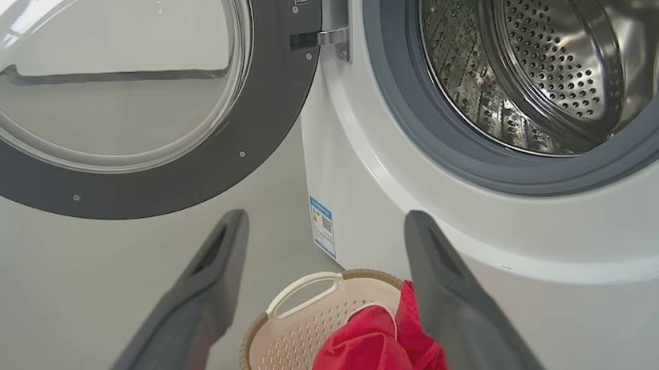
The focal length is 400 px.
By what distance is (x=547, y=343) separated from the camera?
37.6 cm

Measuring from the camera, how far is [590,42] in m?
0.550

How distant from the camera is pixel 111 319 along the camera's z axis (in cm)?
61.3

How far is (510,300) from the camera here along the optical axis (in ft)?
1.291

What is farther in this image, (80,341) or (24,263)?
(24,263)

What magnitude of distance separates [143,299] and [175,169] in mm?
299

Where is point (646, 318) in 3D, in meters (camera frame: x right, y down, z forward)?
(0.230, 0.097, 0.294)

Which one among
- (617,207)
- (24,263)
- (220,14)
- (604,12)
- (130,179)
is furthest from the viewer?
(24,263)

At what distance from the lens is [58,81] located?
0.332m

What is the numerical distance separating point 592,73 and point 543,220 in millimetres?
346

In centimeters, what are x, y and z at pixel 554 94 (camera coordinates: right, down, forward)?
(34.7, -14.1, 60.7)

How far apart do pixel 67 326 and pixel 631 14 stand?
2.994ft

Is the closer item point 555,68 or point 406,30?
point 406,30

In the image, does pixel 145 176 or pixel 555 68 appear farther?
pixel 555 68

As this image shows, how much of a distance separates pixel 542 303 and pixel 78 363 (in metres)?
0.589

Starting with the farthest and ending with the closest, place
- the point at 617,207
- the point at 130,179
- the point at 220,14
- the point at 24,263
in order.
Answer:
1. the point at 24,263
2. the point at 130,179
3. the point at 220,14
4. the point at 617,207

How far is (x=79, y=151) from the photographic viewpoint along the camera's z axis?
13.95 inches

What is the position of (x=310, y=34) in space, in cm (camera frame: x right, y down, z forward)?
(-2.2, -17.6, 44.7)

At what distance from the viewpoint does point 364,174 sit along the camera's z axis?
1.673 feet

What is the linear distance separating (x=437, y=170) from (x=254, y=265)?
40.8 centimetres

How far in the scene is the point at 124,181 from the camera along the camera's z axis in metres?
0.444

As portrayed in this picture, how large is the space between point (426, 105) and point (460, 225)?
13.9cm

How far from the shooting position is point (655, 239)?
0.921ft
